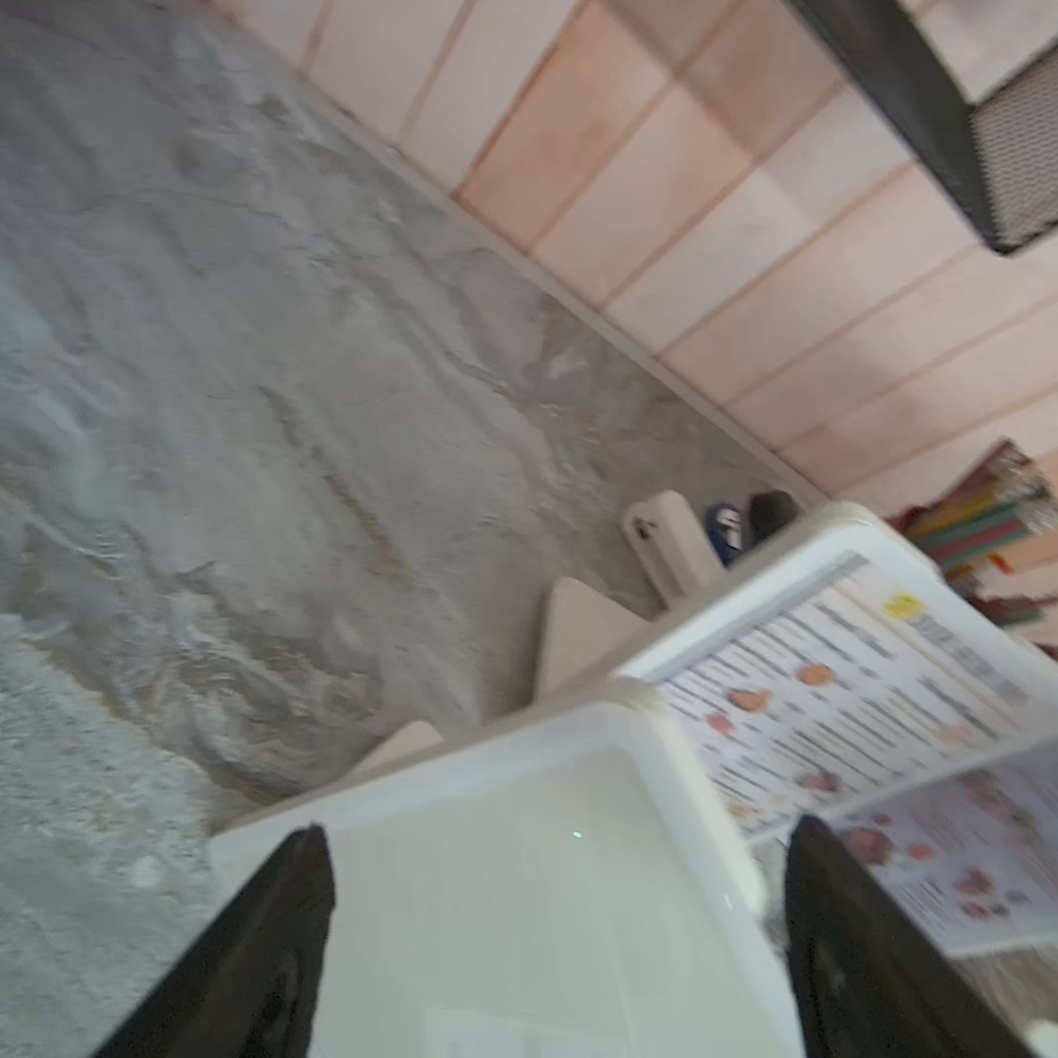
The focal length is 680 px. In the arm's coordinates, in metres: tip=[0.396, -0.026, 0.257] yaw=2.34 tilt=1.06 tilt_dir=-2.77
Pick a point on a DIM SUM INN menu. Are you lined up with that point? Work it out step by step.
DIM SUM INN menu: at (1037, 818)
Spot straight below the gripper: (224, 839)
Error right in the picture ≈ 0.388 m
Error up in the picture ≈ 0.006 m
Picture right, in the arm's axes = (cos(yaw), sin(yaw)) = (cos(2.34), sin(2.34)) = (-0.696, 0.718)
Picture up, in the arm's axes = (-sin(yaw), cos(yaw)) = (-0.718, -0.696)
Move = error right * picture right + error up * picture up = 0.388 * (-0.696, 0.718) + 0.006 * (-0.718, -0.696) = (-0.274, 0.274) m
Target = tip + move = (0.396, -0.026) + (-0.274, 0.274) = (0.122, 0.248) m
Length of the move = sqrt((-0.274)^2 + 0.274^2) = 0.387 m
Lined up (within 0.02 m)? 0.387 >= 0.02, so no
